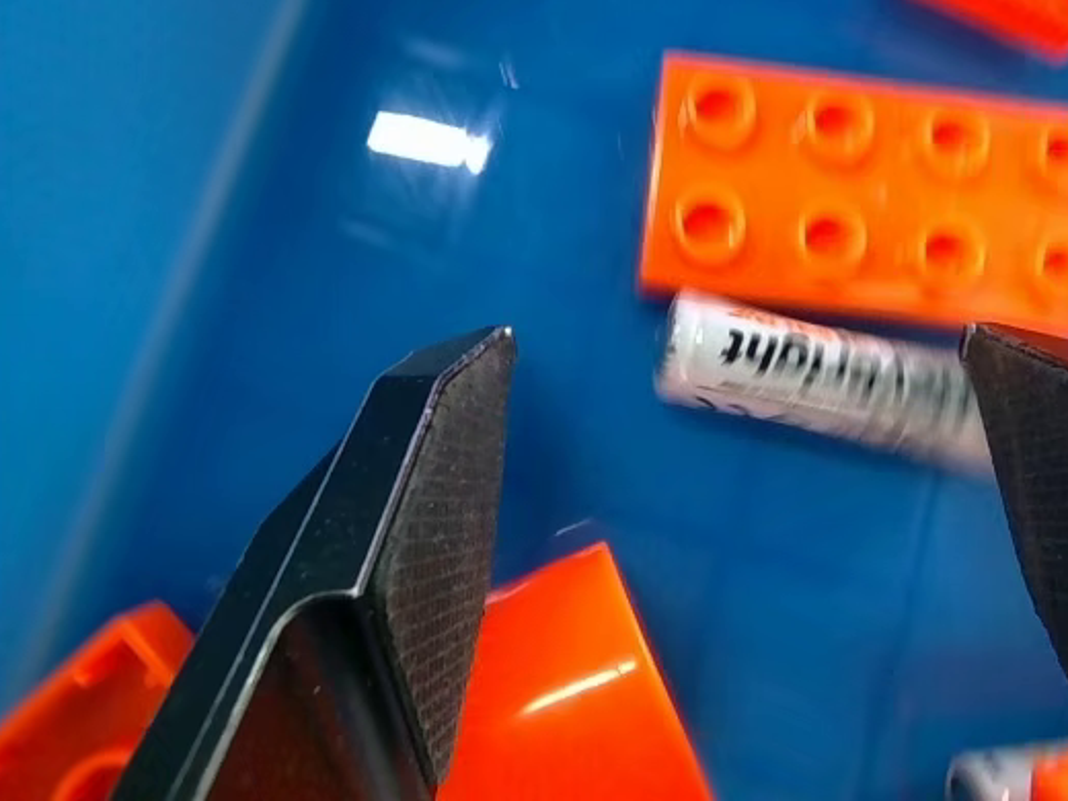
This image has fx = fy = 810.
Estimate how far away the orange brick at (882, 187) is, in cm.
10.5
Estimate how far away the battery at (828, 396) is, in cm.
10.2
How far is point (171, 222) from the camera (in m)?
0.10
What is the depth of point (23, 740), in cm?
8.4
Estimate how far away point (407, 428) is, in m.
0.07
